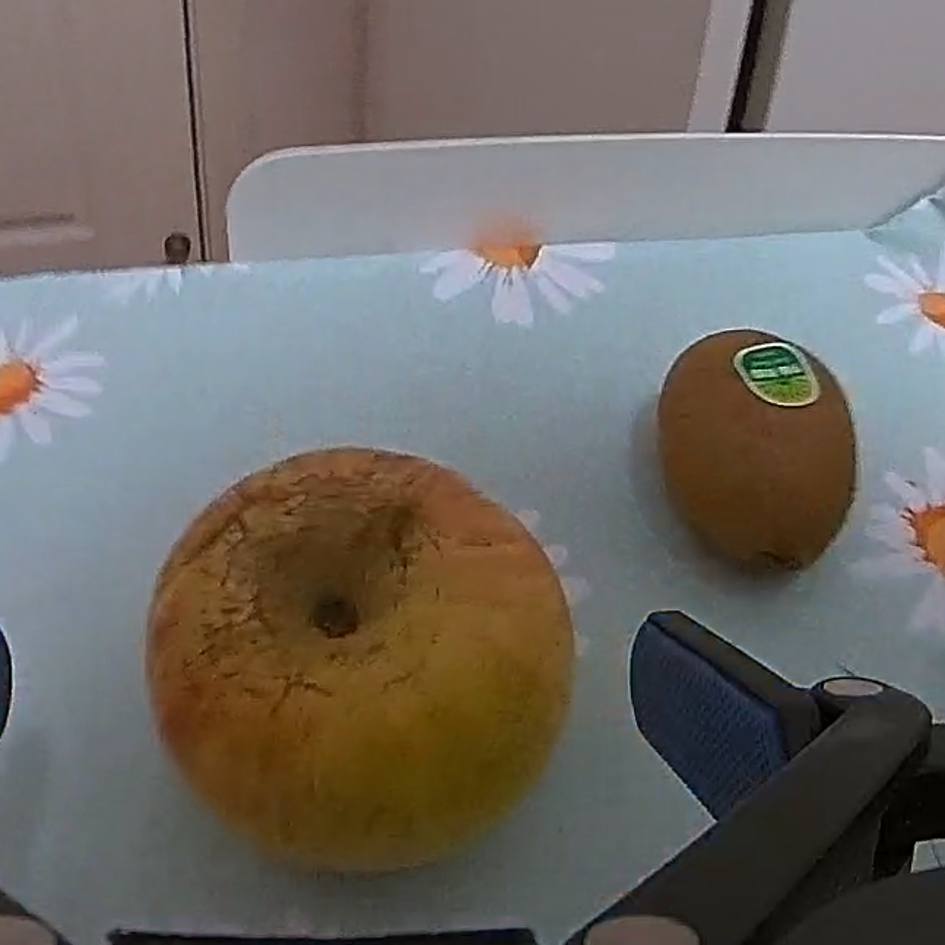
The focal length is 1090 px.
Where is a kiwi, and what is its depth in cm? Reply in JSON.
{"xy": [752, 409], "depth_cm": 22.9}
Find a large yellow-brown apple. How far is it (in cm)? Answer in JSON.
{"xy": [362, 647], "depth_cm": 15.7}
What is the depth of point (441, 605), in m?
0.160
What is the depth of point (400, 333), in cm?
29.8
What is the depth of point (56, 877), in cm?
18.3
